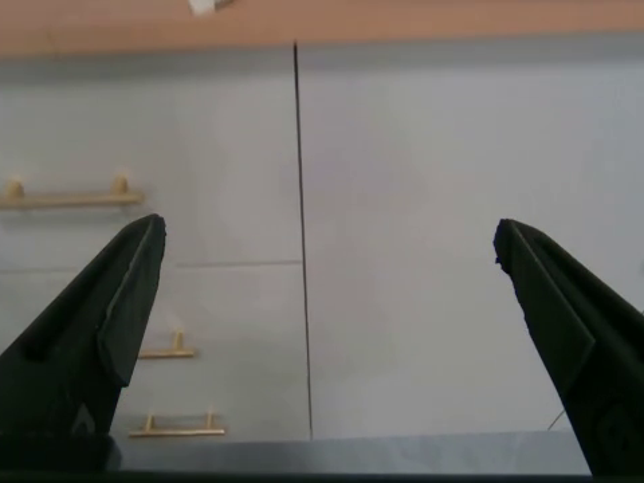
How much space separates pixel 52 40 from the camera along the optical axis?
0.276 m

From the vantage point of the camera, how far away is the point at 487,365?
0.680 metres

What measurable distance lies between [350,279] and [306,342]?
0.142m

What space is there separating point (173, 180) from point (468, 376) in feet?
1.815

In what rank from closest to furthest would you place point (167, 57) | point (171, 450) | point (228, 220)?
1. point (167, 57)
2. point (228, 220)
3. point (171, 450)

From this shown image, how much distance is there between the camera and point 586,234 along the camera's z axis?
46.6 centimetres

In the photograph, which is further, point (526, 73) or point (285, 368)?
point (285, 368)

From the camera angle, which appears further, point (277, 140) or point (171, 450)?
point (171, 450)

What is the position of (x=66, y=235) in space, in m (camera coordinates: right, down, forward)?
(-0.250, -0.006, 0.415)

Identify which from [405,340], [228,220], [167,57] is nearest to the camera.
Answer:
[167,57]

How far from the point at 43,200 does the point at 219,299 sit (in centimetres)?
21.7

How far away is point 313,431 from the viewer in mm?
828

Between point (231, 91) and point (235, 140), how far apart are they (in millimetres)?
44

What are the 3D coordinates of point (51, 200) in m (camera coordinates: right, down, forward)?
(-0.228, -0.034, 0.356)

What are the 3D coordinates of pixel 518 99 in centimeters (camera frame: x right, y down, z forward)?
(15.2, -11.0, 34.6)

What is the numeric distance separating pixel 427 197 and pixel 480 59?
0.134 metres

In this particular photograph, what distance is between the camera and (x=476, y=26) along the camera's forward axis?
0.298 meters

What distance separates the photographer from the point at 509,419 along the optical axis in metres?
0.840

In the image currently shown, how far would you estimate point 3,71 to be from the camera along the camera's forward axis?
295 millimetres

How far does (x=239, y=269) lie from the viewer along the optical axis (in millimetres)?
472

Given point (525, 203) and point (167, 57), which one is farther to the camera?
point (525, 203)

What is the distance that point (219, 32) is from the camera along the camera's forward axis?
28.5cm

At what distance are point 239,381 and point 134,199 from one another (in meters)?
0.387
